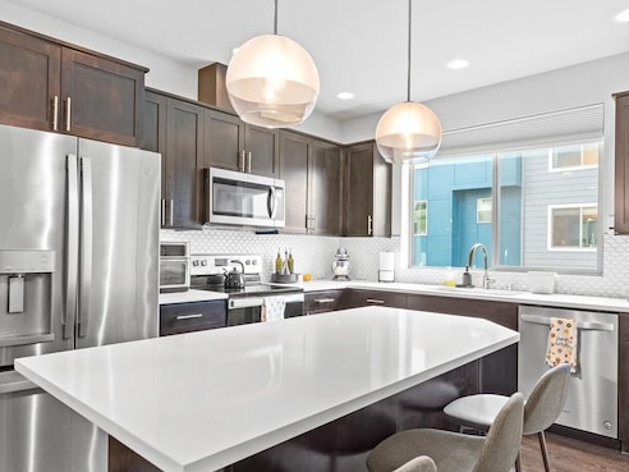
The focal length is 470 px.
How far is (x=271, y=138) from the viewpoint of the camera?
14.1 feet

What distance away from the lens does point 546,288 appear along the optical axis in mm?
3663

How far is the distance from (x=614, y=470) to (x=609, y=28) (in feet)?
9.03

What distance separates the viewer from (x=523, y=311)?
3.30 metres

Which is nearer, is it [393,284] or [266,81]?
[266,81]

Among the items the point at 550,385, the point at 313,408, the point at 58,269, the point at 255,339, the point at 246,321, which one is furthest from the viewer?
the point at 246,321

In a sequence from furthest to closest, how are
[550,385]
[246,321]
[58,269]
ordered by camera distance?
[246,321] → [58,269] → [550,385]

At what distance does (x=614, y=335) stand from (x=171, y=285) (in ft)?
10.1

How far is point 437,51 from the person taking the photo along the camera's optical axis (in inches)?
137

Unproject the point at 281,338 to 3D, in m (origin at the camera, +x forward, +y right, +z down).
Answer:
(1.88, -0.13, 0.41)

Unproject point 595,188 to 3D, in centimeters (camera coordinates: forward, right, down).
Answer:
(374, 227, -38)

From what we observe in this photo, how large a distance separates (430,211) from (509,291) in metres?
1.28

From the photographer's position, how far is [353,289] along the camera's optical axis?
446 cm

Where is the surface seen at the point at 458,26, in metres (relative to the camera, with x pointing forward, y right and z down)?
(3.07, 0.94, -1.37)

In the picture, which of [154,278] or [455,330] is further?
[154,278]

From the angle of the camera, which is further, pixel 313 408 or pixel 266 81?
pixel 266 81

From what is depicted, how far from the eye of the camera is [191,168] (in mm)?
3673

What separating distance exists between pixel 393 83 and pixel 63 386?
3.68 m

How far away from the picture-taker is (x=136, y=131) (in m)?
2.99

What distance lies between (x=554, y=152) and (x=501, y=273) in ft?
3.70

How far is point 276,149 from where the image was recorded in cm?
437

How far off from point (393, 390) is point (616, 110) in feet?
9.82

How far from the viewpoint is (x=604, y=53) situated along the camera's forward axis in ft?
11.2
